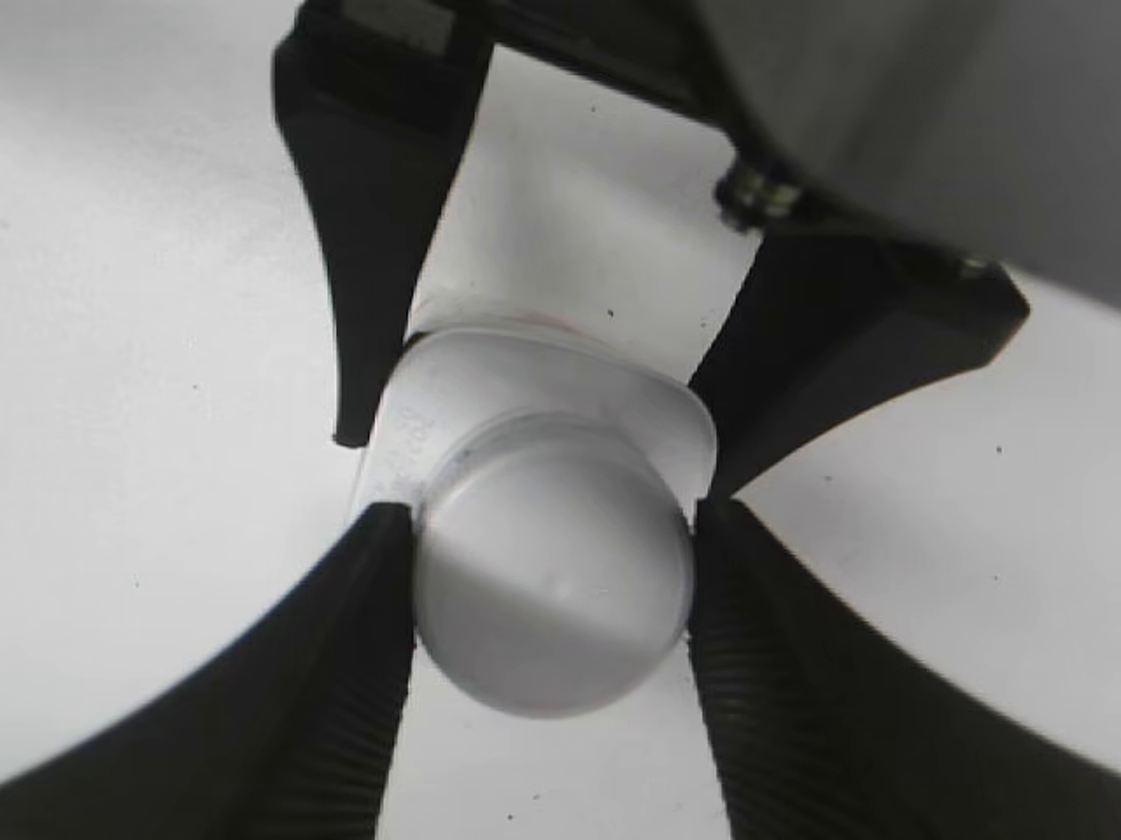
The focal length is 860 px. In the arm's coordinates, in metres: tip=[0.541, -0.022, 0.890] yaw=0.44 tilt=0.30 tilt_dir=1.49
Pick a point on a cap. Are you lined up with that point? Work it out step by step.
Cap: pixel (552, 578)
Going straight down, the gripper lands at: (556, 568)
Offset right in the image: about -0.001 m
Offset up in the image: about 0.000 m
Image right, in the arm's axes = (cos(yaw), sin(yaw)) = (cos(0.44), sin(0.44)) = (0.905, 0.426)
Image up, in the arm's axes = (-sin(yaw), cos(yaw)) = (-0.426, 0.905)
Move = offset right * image right + offset up * image up = -0.001 * (0.905, 0.426) + 0.000 * (-0.426, 0.905) = (-0.001, 0.000) m
New position = tip + move = (0.541, -0.022) + (-0.001, 0.000) = (0.540, -0.022) m
Length of the move = sqrt((-0.001)^2 + 0.000^2) = 0.001 m
Lined up (within 0.02 m)? 0.001 < 0.02, so yes
